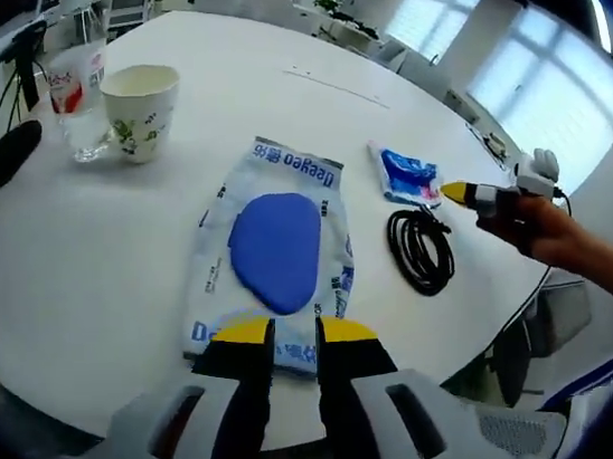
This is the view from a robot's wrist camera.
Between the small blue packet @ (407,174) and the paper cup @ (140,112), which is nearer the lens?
paper cup
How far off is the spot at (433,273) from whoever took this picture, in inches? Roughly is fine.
10
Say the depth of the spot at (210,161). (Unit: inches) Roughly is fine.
8
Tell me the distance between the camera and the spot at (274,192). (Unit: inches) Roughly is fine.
9
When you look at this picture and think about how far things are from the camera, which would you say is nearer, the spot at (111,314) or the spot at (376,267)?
spot at (111,314)
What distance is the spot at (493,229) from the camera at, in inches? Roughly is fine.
10
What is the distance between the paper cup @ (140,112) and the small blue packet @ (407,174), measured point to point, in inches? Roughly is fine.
13
